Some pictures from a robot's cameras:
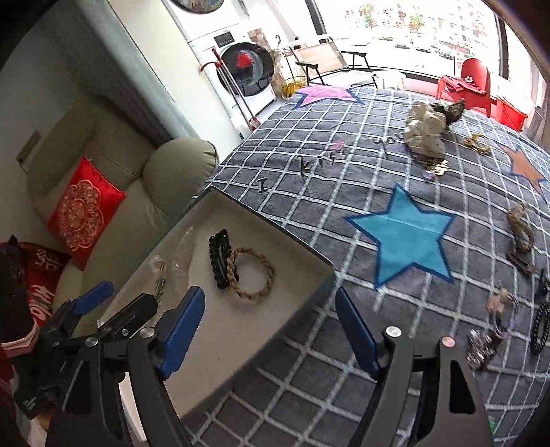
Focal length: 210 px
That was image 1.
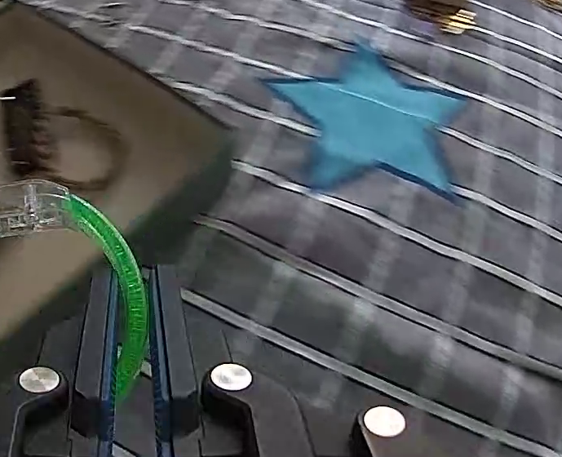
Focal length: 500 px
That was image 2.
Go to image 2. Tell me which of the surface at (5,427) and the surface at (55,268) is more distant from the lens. The surface at (55,268), by depth.
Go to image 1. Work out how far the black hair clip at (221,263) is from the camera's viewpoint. It's 235 millimetres away.
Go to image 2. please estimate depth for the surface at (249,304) 233 millimetres.
